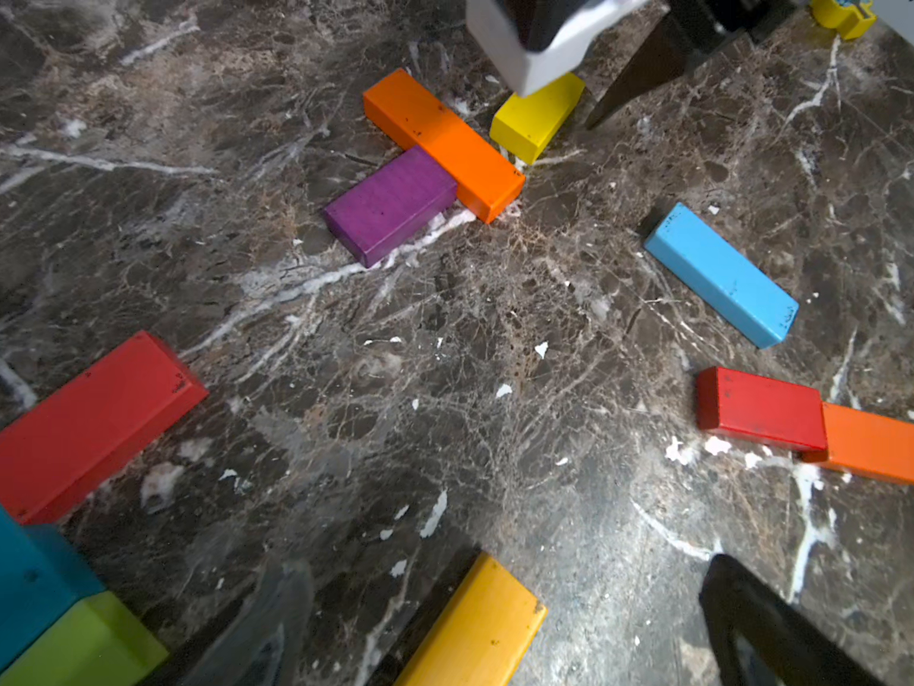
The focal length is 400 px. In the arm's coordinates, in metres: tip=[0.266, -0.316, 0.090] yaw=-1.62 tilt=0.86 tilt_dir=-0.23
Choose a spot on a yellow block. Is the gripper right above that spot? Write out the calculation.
Yellow block: at (455, 677)
Going straight down, the gripper lands at: (462, 548)
Gap right in the image ≈ -0.003 m
Gap up in the image ≈ -0.036 m
Image right, in the arm's axes = (cos(yaw), sin(yaw)) = (cos(-1.62), sin(-1.62)) = (-0.049, -0.999)
Image up, in the arm's axes = (-sin(yaw), cos(yaw)) = (0.999, -0.049)
Move = gap right · image right + gap up · image up = -0.003 · (-0.049, -0.999) + (-0.036) · (0.999, -0.049) = (-0.036, 0.005) m
Goal = tip + move = (0.266, -0.316) + (-0.036, 0.005) = (0.230, -0.311) m
Distance to move = √((-0.036)² + 0.005²) = 0.036 m
Lined up (within 0.02 m)? 0.036 ≥ 0.02, so no
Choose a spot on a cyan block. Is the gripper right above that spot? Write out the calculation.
Cyan block: at (716, 271)
Going straight down, the gripper lands at: (462, 548)
Gap right in the image ≈ 0.134 m
Gap up in the image ≈ 0.126 m
Image right, in the arm's axes = (cos(yaw), sin(yaw)) = (cos(-1.62), sin(-1.62)) = (-0.049, -0.999)
Image up, in the arm's axes = (-sin(yaw), cos(yaw)) = (0.999, -0.049)
Move = gap right · image right + gap up · image up = 0.134 · (-0.049, -0.999) + 0.126 · (0.999, -0.049) = (0.119, -0.140) m
Goal = tip + move = (0.266, -0.316) + (0.119, -0.140) = (0.385, -0.456) m
Distance to move = √(0.119² + (-0.140)²) = 0.184 m
Lined up (within 0.02 m)? 0.184 ≥ 0.02, so no
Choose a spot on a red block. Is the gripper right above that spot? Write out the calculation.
Red block: at (58, 452)
Going straight down, the gripper lands at: (462, 548)
Gap right in the image ≈ -0.139 m
Gap up in the image ≈ 0.031 m
Image right, in the arm's axes = (cos(yaw), sin(yaw)) = (cos(-1.62), sin(-1.62)) = (-0.049, -0.999)
Image up, in the arm's axes = (-sin(yaw), cos(yaw)) = (0.999, -0.049)
Move = gap right · image right + gap up · image up = -0.139 · (-0.049, -0.999) + 0.031 · (0.999, -0.049) = (0.038, 0.137) m
Goal = tip + move = (0.266, -0.316) + (0.038, 0.137) = (0.304, -0.179) m
Distance to move = √(0.038² + 0.137²) = 0.142 m
Lined up (within 0.02 m)? 0.142 ≥ 0.02, so no
